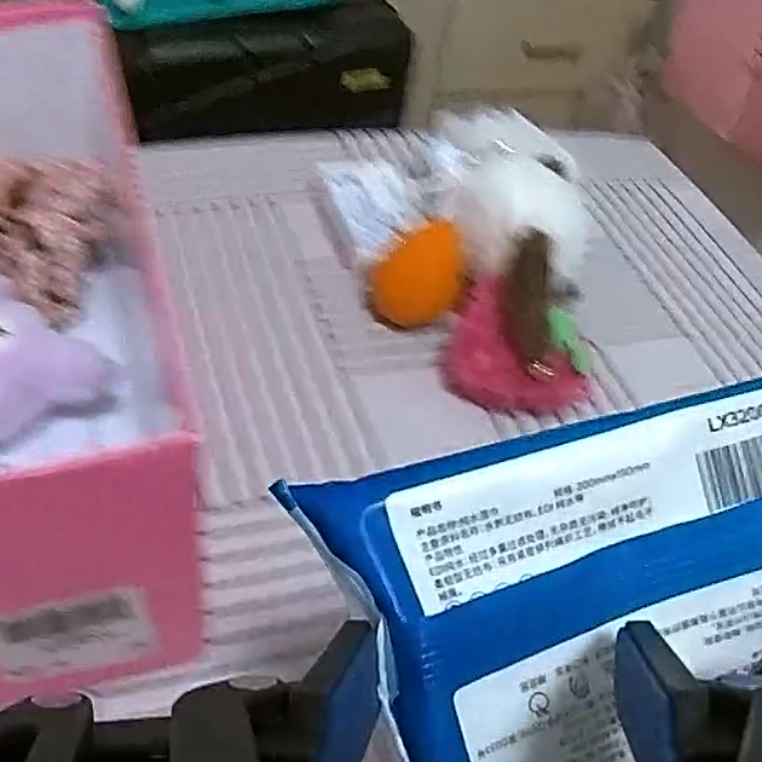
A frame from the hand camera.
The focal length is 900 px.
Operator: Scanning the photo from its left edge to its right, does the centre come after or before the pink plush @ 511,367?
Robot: before
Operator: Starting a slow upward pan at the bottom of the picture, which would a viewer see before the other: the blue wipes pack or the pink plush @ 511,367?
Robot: the blue wipes pack
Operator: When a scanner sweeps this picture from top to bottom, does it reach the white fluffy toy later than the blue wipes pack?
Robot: no
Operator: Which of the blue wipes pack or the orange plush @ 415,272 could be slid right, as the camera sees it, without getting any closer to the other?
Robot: the blue wipes pack
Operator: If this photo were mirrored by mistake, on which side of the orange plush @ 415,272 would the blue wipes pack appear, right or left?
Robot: left
